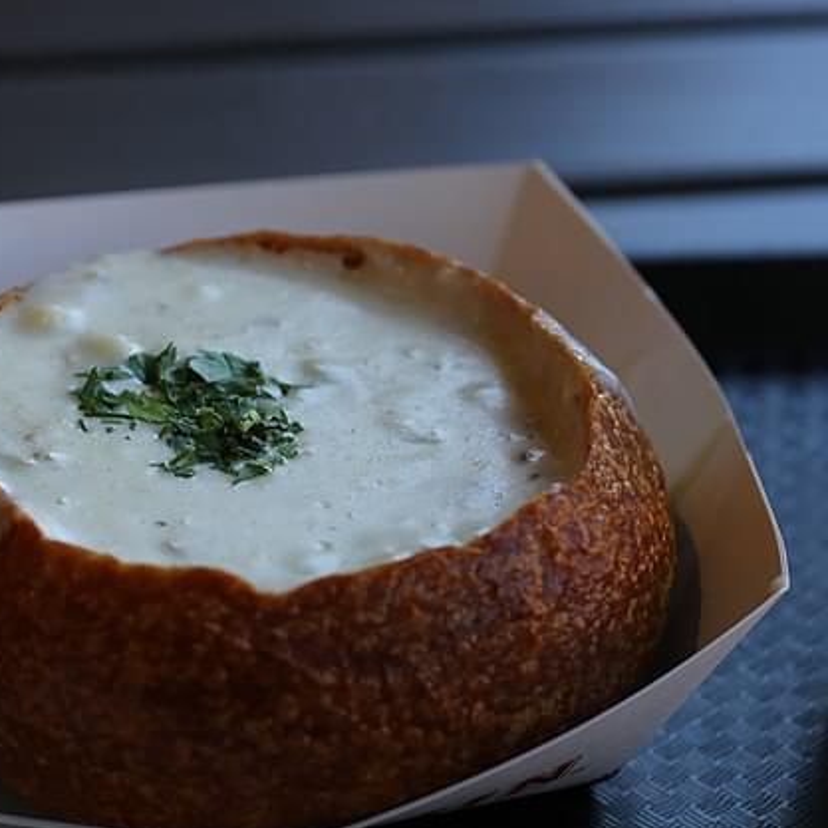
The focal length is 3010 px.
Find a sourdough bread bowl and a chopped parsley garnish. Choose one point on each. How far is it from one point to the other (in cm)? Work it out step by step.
Sourdough bread bowl: at (276, 549), depth ≈ 45.4 cm
Chopped parsley garnish: at (197, 410), depth ≈ 48.9 cm
Offset across the image ≈ 2.3 cm
Depth offset = 48.9 - 45.4 = 3.5 cm
Total distance = sqrt(offset across the image^2 + depth offset^2) = sqrt(2.3^2 + 3.5^2) = 4.2 cm
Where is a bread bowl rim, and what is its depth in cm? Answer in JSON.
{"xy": [348, 253], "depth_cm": 53.7}
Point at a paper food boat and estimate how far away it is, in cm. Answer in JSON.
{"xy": [6, 245], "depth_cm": 58.2}
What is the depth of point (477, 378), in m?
0.50
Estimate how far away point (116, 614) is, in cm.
44.6
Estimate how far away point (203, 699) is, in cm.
44.4
